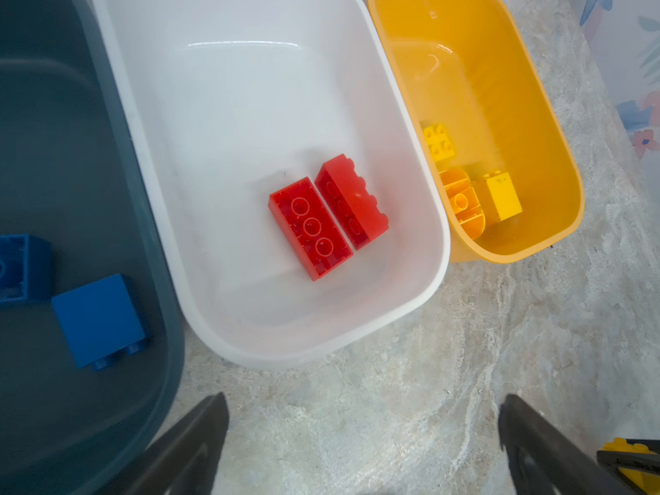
<question>Camera directions only: what left/right, up/down and forward/back move takes the blue lego at [95, 310] to the red lego at [353, 205]?
(a) left: 14.0 cm / down: 6.0 cm / forward: 5.2 cm
(b) right: 14.0 cm / down: 6.0 cm / forward: 5.2 cm
(c) right: 14.0 cm / up: 6.0 cm / forward: 5.2 cm
(d) left: 14.0 cm / up: 6.0 cm / forward: 5.2 cm</question>
<answer>(c)</answer>
<question>If the robot moves its gripper to the right, does the gripper move away from the white container at [256, 85]?
(a) No
(b) Yes</question>
<answer>(b)</answer>
<question>To get the blue lego at [95, 310] over to the white container at [256, 85], would it have to move closer to the camera or farther from the camera?
(a) farther
(b) closer</question>
<answer>(a)</answer>
<question>If the robot picked up the white container at [256, 85], which way would it have to carry it in the image to reach the red lego at [353, 205], down or up?
(a) up
(b) down</question>
<answer>(b)</answer>
